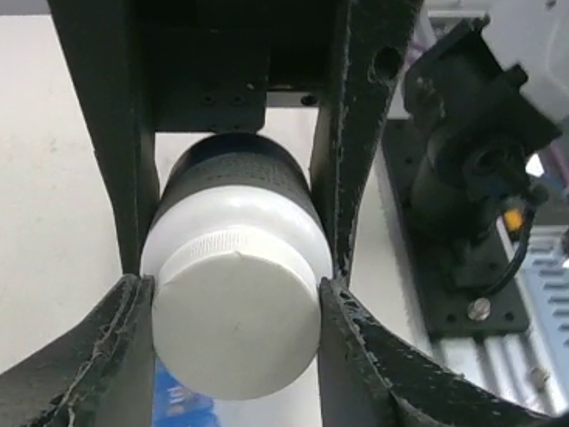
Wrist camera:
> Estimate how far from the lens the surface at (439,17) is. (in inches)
25.1 in
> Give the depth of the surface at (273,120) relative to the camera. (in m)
0.518 m
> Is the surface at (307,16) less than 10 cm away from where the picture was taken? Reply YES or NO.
NO
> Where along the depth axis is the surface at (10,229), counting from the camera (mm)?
432 mm
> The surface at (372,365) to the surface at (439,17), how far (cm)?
60.8 cm
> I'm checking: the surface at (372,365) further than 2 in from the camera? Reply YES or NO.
YES
